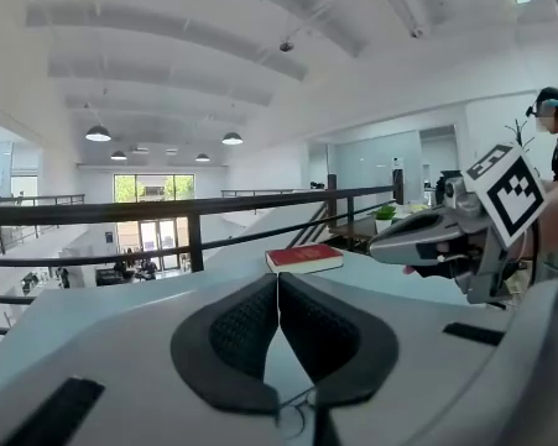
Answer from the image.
The photo places the surface at (231, 68) at a depth of 11 ft.
In this image, the depth of the surface at (377, 50) is roughly 8 ft.
Looking through the camera, the surface at (441, 164) is about 14 ft away.
The Euclidean distance from the surface at (377, 50) to the surface at (407, 265) measures 15 ft.
Comparing the surface at (306, 211) and the surface at (407, 265), the smaller distance from the camera belongs to the surface at (407, 265).
Seen from the camera, the surface at (167, 177) lies at a depth of 19 ft.
